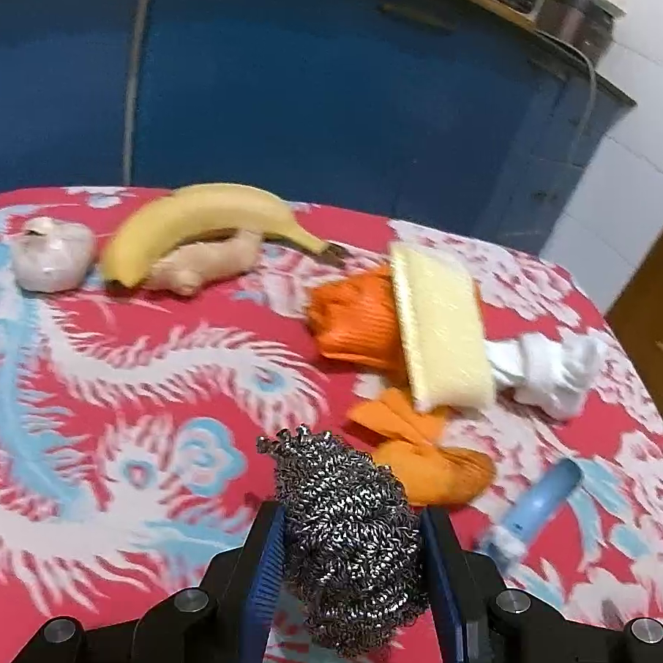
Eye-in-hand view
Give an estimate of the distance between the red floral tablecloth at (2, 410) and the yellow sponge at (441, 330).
22.1 centimetres.
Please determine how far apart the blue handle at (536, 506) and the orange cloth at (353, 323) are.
12.9 centimetres.
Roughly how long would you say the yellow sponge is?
8.5 centimetres.
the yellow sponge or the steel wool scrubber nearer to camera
The steel wool scrubber.
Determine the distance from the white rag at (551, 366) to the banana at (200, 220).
23.6 centimetres.
